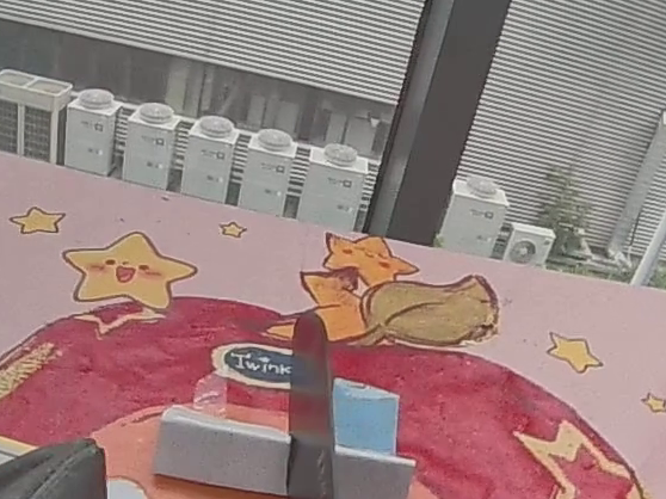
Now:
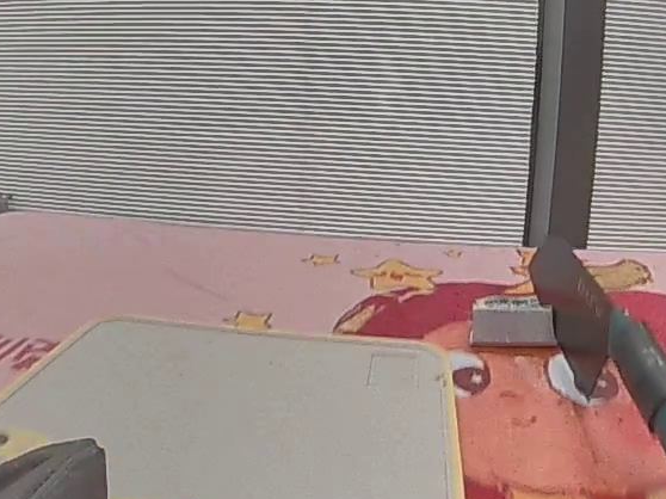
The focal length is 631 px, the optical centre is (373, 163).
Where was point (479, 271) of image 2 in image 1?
[252, 273]
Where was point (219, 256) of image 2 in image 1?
out of view
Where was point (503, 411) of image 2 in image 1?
out of view
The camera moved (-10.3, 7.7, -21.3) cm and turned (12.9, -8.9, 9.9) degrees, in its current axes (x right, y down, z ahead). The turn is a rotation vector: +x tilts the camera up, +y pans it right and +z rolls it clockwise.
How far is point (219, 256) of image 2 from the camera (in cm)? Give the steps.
In image 1: out of view, so can't triangulate
Depth by eye ≈ 62.9 cm
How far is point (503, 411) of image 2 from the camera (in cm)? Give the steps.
In image 1: out of view, so can't triangulate
Depth by eye ≈ 36.1 cm
